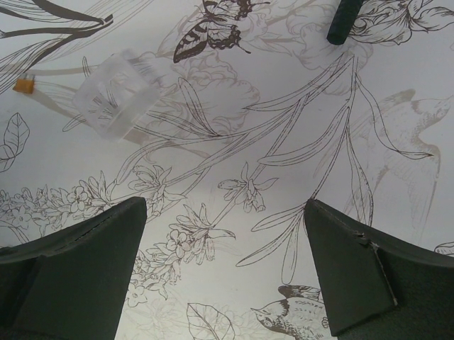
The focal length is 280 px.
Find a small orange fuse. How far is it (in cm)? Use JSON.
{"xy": [24, 85], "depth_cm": 26.8}
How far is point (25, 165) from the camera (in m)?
0.260
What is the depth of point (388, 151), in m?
0.201
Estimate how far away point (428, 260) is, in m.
0.072
